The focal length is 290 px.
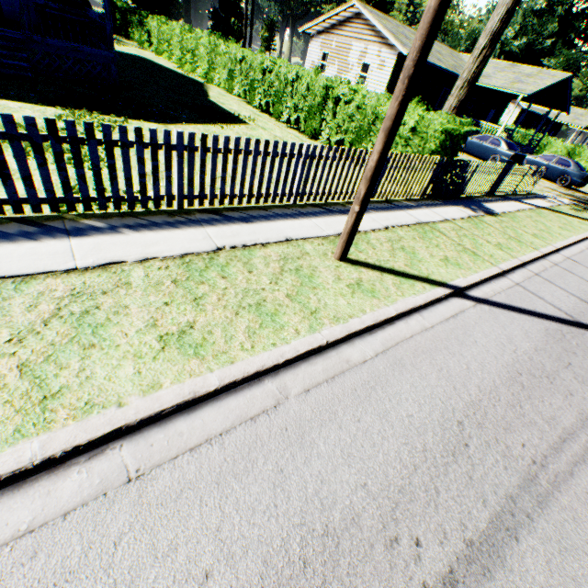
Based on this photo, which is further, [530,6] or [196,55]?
[530,6]

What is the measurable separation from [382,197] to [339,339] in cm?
603

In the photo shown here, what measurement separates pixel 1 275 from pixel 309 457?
3614 mm

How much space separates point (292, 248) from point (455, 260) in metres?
3.58

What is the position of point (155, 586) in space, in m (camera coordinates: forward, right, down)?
(1.73, -0.81, 1.72)

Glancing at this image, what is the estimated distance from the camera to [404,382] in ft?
11.1

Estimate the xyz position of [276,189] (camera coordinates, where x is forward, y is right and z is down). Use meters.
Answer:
(6.07, -0.37, -2.15)

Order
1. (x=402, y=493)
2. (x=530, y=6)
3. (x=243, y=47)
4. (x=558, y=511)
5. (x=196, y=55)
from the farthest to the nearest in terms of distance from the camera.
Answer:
(x=530, y=6), (x=243, y=47), (x=196, y=55), (x=558, y=511), (x=402, y=493)

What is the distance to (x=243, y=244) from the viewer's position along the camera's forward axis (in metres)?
4.66

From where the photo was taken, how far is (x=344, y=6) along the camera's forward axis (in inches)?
875

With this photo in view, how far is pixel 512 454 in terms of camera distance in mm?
2979

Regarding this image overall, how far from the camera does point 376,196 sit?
28.3 ft

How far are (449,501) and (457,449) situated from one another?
539mm

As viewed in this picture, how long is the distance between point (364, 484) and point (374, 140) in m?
10.4

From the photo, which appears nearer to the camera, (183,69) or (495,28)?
(495,28)

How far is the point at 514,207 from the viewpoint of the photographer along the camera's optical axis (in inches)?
450

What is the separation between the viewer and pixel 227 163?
5133 millimetres

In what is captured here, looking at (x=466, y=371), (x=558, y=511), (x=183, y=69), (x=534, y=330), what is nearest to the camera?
(x=558, y=511)

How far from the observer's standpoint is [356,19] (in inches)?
876

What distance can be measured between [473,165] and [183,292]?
10.8 metres

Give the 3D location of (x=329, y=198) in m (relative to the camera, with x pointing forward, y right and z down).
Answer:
(7.52, 0.90, -2.43)

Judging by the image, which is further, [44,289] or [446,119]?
[446,119]

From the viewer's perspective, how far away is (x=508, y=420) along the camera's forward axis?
3.31m
